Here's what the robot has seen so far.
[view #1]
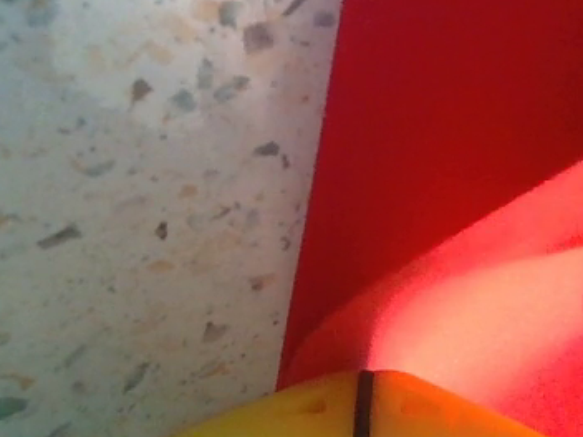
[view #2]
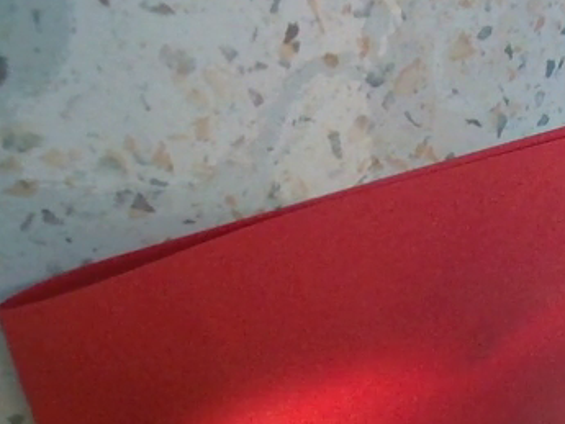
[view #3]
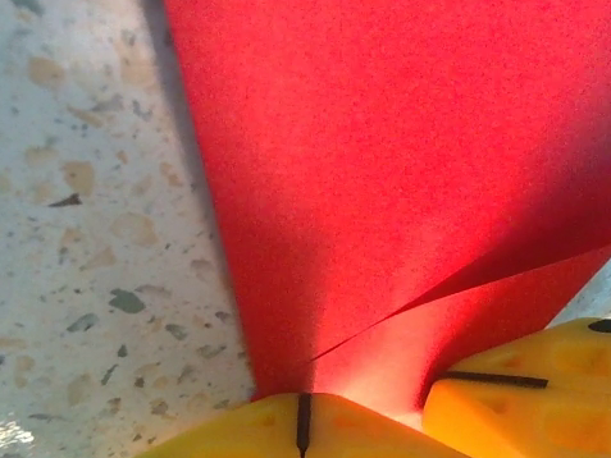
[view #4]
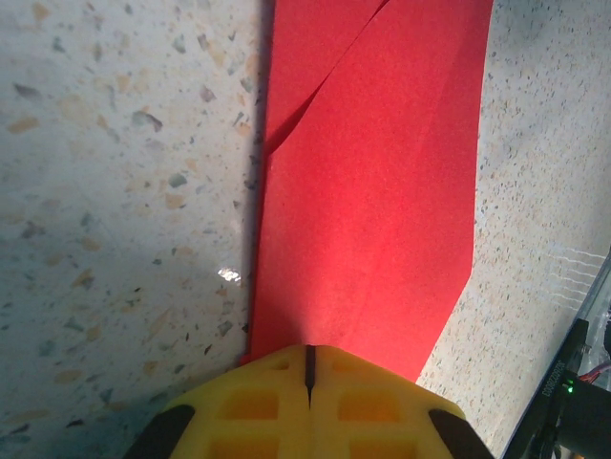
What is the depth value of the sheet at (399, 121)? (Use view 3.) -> roughly 72 mm
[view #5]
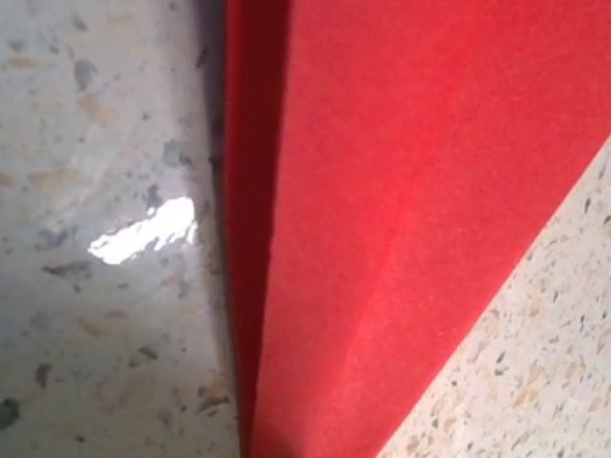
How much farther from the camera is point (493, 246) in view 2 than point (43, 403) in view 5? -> 32 mm
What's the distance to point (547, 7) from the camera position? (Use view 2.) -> roughly 92 mm
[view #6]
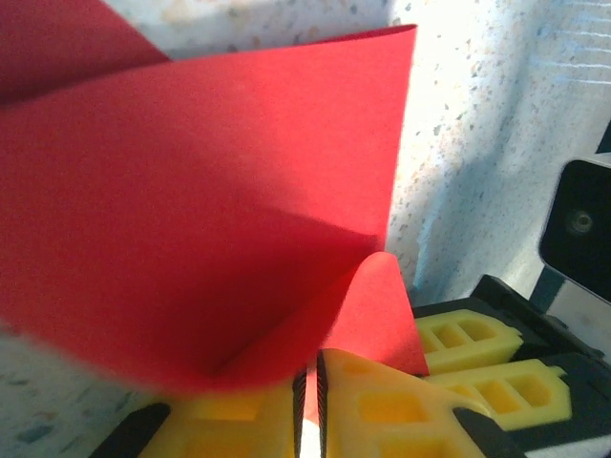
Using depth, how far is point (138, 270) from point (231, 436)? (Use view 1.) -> roughly 23 mm
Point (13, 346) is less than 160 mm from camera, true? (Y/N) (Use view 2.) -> Y
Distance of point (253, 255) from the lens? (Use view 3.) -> roughly 70 mm
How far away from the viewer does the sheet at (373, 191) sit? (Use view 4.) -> roughly 100 mm
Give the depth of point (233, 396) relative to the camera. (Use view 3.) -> roughly 83 mm
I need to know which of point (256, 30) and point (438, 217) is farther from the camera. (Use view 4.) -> point (438, 217)
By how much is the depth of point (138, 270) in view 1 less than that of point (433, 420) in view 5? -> 47 mm
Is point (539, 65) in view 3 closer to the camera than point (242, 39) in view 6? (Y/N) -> N
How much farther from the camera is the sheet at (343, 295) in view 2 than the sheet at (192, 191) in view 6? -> 32 mm
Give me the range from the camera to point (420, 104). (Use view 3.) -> roughly 72 mm
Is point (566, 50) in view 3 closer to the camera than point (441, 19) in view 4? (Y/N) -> Y
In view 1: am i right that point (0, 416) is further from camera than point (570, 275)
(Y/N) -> N
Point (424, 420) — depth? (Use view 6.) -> roughly 60 mm
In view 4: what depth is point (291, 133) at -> roughly 76 mm
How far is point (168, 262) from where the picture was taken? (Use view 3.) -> roughly 65 mm
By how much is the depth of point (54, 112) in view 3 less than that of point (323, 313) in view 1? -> 24 mm
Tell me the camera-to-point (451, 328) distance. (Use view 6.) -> roughly 125 mm
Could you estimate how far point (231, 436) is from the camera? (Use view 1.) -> roughly 74 mm
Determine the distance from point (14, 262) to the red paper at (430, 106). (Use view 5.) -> roughly 51 mm
